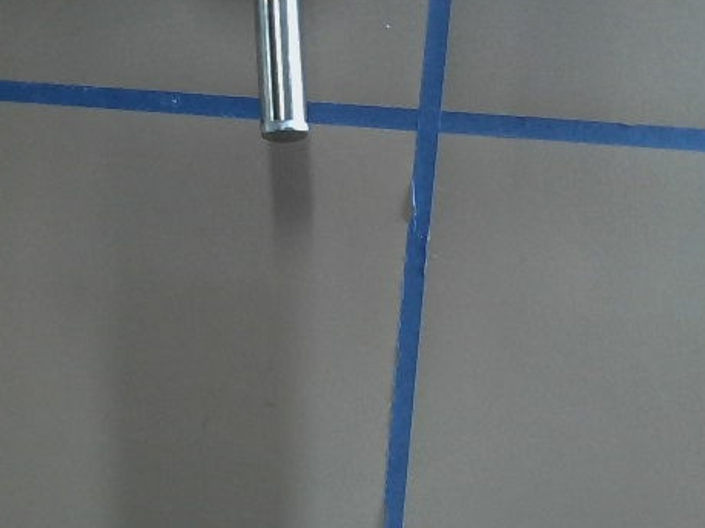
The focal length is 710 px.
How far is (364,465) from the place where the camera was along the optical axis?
338 mm

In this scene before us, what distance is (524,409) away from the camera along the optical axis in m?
0.33

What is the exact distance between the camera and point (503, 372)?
0.33 m

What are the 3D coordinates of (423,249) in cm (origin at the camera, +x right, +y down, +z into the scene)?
(3.3, -0.7, 33.2)

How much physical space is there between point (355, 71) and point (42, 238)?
0.556 ft

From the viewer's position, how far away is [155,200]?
1.101 feet

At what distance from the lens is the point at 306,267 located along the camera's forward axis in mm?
334

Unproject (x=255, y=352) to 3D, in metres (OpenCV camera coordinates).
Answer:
(-0.046, 0.042, 0.337)

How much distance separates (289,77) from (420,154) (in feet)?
0.27

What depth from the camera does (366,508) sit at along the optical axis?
338 millimetres

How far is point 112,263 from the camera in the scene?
0.34 m

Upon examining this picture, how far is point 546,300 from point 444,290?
0.05m

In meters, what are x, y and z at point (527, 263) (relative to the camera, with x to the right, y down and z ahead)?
(0.081, 0.000, 0.331)

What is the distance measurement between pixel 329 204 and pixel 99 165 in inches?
4.39

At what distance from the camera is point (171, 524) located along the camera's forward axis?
34.2 centimetres

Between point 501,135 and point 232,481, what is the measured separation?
0.21m

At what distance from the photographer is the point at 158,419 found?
0.34 m
